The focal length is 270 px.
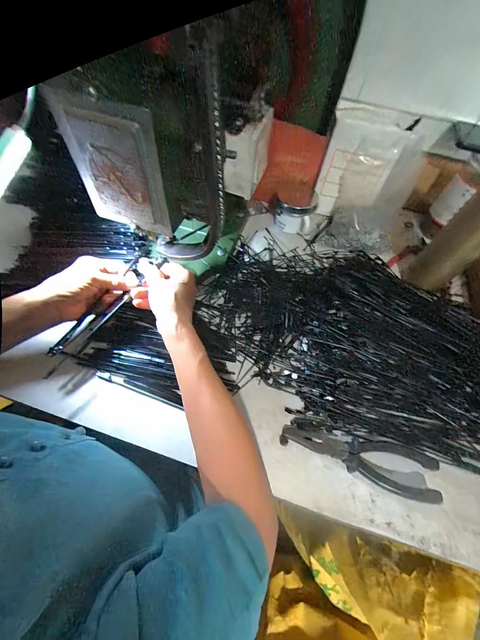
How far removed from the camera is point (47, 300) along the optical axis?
1.006 ft

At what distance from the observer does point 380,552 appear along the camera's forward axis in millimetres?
377

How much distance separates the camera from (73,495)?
206 millimetres

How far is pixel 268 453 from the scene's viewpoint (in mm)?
329

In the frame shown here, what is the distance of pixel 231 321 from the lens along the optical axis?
41.4 centimetres

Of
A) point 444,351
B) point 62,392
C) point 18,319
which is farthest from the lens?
point 444,351

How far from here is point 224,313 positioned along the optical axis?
42.1 cm

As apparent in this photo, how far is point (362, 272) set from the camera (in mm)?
444

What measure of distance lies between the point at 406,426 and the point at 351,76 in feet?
1.67

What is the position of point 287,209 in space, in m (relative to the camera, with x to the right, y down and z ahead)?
(0.085, -0.198, 0.484)

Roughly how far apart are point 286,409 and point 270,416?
0.075 feet

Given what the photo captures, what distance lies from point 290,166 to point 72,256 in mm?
403

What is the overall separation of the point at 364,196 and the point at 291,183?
13.6 centimetres

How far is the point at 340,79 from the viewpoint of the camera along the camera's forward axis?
39.3 centimetres

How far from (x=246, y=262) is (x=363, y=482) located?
0.36 m

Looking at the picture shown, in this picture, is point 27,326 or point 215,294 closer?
point 27,326

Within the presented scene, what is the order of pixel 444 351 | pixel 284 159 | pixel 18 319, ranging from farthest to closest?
pixel 284 159
pixel 444 351
pixel 18 319

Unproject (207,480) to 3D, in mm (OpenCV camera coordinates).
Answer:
(-33, 163, 274)

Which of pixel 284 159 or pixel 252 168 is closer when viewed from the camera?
pixel 252 168

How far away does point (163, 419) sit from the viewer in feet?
1.11

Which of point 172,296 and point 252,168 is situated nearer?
point 172,296

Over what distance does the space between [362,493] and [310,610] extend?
475mm

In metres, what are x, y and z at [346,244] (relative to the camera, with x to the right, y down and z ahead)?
(0.194, -0.138, 0.492)
